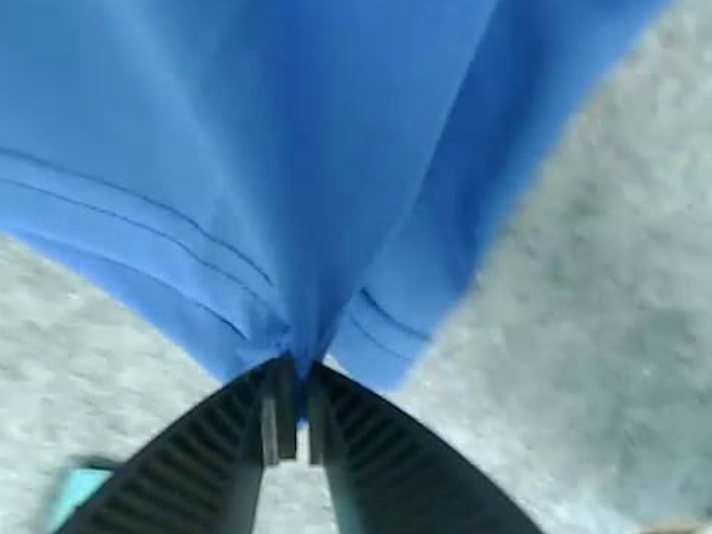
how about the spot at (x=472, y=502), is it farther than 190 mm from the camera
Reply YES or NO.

NO

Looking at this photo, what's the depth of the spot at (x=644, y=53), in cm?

17.1 cm

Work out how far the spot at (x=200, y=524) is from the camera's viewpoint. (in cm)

8.9 cm

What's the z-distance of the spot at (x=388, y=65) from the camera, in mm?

150 mm

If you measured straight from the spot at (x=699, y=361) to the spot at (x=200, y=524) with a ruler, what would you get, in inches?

7.0 in

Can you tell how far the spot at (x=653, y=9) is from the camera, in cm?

15.9 cm

